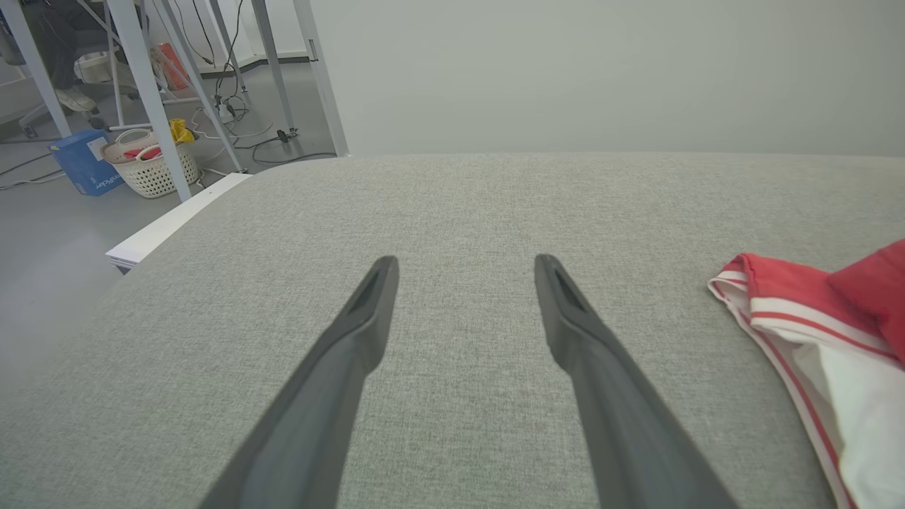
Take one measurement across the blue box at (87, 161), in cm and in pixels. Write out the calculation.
Physical size ≈ 22.3 cm
Edges: (74, 134), (103, 192)
Size in pixels = √((103 - 74)² + (192 - 134)²) = 65 px
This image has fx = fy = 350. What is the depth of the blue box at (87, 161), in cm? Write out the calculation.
Distance from the camera = focal length · physical size / size in pixels = 350 · 22.3 / 65 = 120.1 cm
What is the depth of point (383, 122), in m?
0.67
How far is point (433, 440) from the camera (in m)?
0.16
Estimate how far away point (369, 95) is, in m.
0.64
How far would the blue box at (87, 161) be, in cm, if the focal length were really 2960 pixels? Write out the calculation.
Distance from the camera = focal length · physical size / size in pixels = 2960 · 22.3 / 65 = 1015.5 cm
